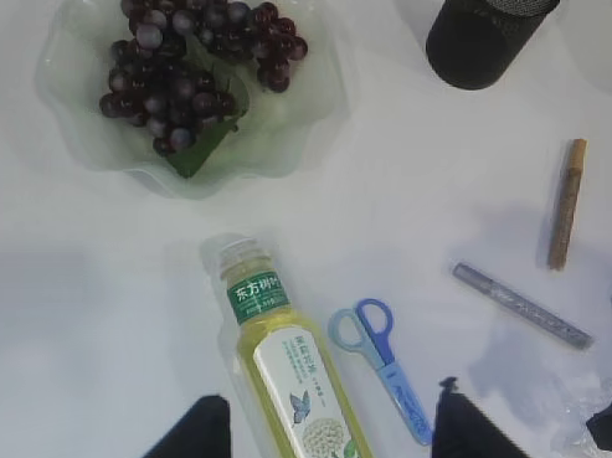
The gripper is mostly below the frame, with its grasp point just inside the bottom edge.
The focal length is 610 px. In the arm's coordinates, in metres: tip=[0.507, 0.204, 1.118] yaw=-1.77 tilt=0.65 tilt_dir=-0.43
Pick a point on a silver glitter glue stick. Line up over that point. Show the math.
Silver glitter glue stick: pixel (520, 304)
Spot straight below the gripper: (246, 439)
Error right in the image: about 0.223 m
Error up in the image: about 0.111 m
Image right, in the arm's axes = (cos(yaw), sin(yaw)) = (cos(-1.77), sin(-1.77)) = (-0.198, -0.980)
Image up, in the arm's axes = (-sin(yaw), cos(yaw)) = (0.980, -0.198)
Move = error right * image right + error up * image up = 0.223 * (-0.198, -0.980) + 0.111 * (0.980, -0.198) = (0.065, -0.241) m
Target = tip + move = (0.507, 0.204) + (0.065, -0.241) = (0.572, -0.037) m
Length of the move = sqrt(0.065^2 + (-0.241)^2) = 0.250 m
Lined up before the move (within 0.02 m)? 0.250 >= 0.02, so no
